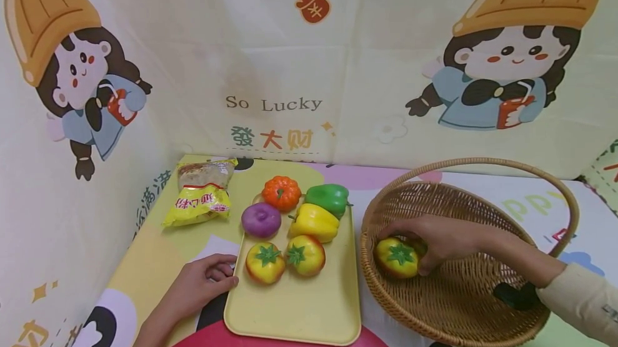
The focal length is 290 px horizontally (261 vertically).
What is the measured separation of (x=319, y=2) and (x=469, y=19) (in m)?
0.25

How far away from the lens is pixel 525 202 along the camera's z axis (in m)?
0.69

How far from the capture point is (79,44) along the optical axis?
0.43 m

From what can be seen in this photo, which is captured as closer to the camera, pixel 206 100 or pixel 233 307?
pixel 233 307

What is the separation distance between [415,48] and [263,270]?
51.1cm

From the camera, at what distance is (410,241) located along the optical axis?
543 millimetres

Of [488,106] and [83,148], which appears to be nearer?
[83,148]

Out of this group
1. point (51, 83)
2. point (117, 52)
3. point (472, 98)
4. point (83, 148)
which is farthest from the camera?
point (472, 98)

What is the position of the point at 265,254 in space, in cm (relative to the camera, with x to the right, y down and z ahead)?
(-7.6, 15.4, 50.6)

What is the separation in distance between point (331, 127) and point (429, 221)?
12.57 inches

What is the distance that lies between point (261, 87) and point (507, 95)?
480mm

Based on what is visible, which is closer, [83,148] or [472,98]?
[83,148]

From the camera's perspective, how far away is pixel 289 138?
2.248 feet

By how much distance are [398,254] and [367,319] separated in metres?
0.13

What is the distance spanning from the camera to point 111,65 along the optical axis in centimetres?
51.2

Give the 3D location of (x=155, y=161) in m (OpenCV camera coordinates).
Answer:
(-0.412, -0.035, 0.743)

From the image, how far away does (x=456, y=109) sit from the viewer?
607 millimetres

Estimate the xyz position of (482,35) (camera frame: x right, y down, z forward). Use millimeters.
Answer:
(295, -263, 498)

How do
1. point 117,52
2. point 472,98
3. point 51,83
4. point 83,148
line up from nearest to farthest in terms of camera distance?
point 51,83 → point 83,148 → point 117,52 → point 472,98

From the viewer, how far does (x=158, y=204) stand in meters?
0.63

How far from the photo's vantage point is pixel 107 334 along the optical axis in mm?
462

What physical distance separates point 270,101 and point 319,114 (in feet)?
0.38

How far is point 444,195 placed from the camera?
1.878 feet
